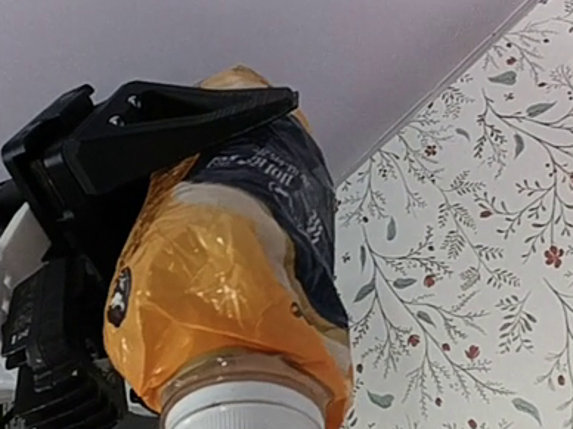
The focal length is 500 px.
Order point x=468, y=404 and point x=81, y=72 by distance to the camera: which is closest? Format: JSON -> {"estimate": "point x=468, y=404"}
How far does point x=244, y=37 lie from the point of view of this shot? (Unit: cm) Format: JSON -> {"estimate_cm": 48.0}
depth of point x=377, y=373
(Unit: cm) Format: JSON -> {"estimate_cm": 43.2}
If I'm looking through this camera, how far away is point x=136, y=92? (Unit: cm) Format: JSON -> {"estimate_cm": 18.8}
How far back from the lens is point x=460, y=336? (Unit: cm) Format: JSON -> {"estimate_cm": 40.3}
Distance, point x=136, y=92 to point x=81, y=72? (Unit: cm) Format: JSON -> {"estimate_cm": 30.3}
